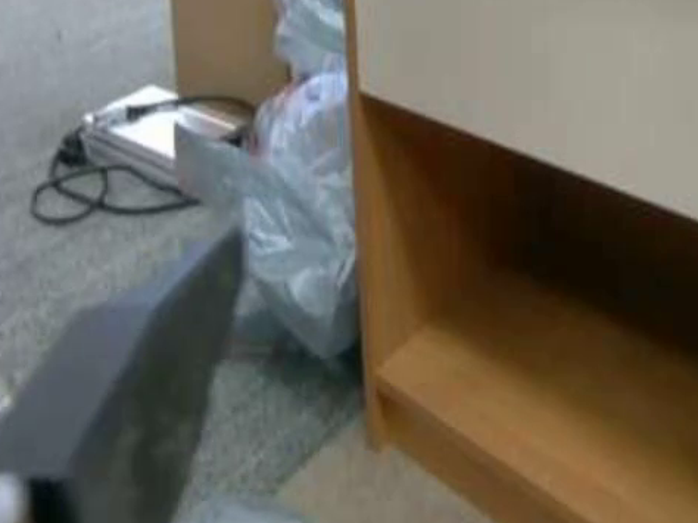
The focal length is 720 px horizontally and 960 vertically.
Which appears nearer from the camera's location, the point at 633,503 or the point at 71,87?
the point at 633,503

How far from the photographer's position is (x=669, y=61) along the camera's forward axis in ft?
1.286

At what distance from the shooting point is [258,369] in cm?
81.3

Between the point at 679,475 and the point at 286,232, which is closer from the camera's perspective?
the point at 679,475

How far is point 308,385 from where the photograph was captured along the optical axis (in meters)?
0.783

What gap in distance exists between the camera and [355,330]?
68.1cm

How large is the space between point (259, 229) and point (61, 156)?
61.1 centimetres

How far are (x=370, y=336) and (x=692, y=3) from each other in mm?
374

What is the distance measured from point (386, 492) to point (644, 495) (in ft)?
0.756

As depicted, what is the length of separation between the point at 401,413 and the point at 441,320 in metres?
0.082

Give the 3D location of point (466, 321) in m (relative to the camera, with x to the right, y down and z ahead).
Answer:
(0.119, 0.045, 0.718)

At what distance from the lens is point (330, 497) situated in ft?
2.221

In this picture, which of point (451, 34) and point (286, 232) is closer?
point (451, 34)

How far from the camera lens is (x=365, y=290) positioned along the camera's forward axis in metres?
0.646

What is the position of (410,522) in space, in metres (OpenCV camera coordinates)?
(0.056, 0.170, 0.645)

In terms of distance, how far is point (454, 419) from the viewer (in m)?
0.636

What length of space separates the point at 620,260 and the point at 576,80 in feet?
1.205

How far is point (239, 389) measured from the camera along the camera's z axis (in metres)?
0.795

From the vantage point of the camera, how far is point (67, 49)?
1.559 metres

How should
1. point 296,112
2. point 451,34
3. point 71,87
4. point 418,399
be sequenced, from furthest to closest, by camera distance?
point 71,87, point 296,112, point 418,399, point 451,34

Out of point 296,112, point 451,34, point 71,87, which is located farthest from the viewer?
point 71,87

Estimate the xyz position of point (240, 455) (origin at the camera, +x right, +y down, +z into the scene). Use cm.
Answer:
(-9.9, 13.8, 73.0)

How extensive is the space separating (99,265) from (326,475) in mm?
435
